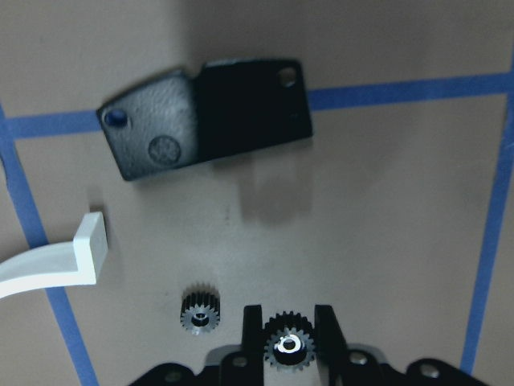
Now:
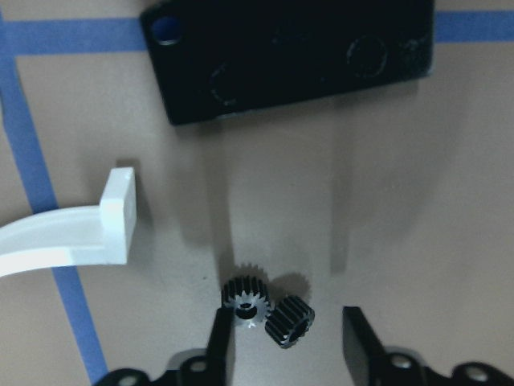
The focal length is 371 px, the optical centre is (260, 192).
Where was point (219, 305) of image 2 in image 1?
[179, 316]
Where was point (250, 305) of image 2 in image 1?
[205, 315]
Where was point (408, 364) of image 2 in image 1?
on the gripper
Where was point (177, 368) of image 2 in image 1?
on the gripper
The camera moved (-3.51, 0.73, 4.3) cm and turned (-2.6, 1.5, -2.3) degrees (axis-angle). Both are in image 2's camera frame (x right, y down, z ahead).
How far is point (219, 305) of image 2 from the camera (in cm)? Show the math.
Match in image 1: (179, 316)
Lens distortion: small
With the camera's turn undone = (179, 316) rotated by (2.6, -1.5, 2.3) degrees = (165, 295)
Disparity in x = 165 - 219 = -54 px
Pixels from centre = 165 - 260 = -95 px
Depth = (focal length × move right - pixels from centre × move ahead) / disparity = (371 × (-3.51) - (-95) × 4.3) / (-54) = (-1302.21 - (-408.5)) / (-54) = -893.71 / (-54) = 16.6 cm
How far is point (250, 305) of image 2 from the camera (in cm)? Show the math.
Match in image 1: (205, 315)
Lens distortion: small
With the camera's turn undone = (205, 315) rotated by (2.6, -1.5, 2.3) degrees = (191, 295)
Disparity in x = 191 - 250 = -59 px
Pixels from centre = 191 - 260 = -69 px
Depth = (focal length × move right - pixels from centre × move ahead) / disparity = (371 × (-3.51) - (-69) × 4.3) / (-59) = (-1302.21 - (-296.7)) / (-59) = -1005.51 / (-59) = 17.0 cm
